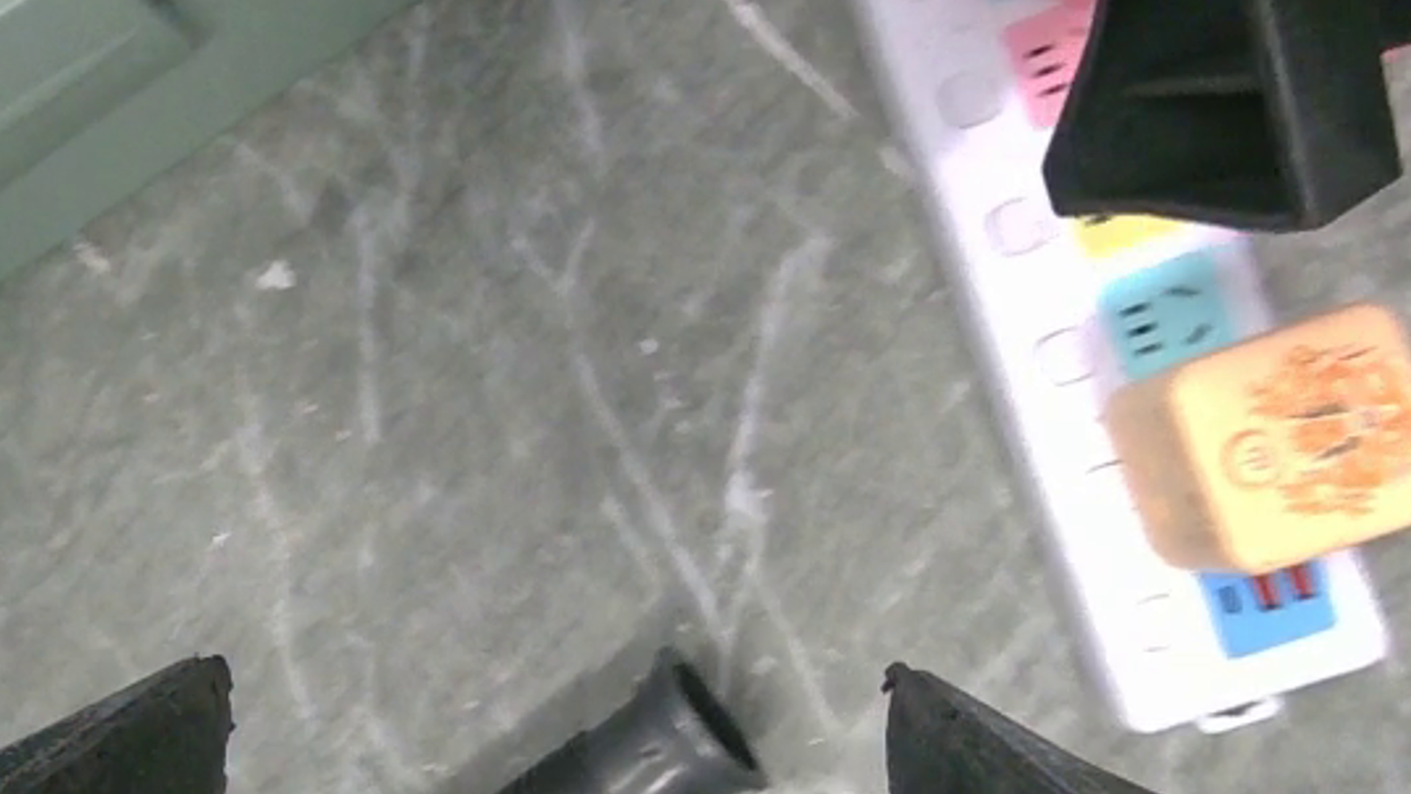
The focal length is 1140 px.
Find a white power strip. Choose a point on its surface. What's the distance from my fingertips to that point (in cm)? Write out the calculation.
Where the fingertips would meet: at (552, 687), depth ~ 14.9 cm
White power strip: at (1209, 640), depth ~ 33.4 cm
Forward = object depth - fingertip depth = 33.4 - 14.9 = 18.5 cm
Right of the fingertips ~ 18.7 cm
Down from the fingertips ~ 0.8 cm
Distance = sqrt(forward**2 + right**2 + down**2) = sqrt(18.5**2 + 18.7**2 + 0.8**2) = 26.3 cm
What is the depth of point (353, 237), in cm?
40.1
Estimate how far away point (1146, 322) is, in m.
0.34
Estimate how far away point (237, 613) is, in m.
0.41
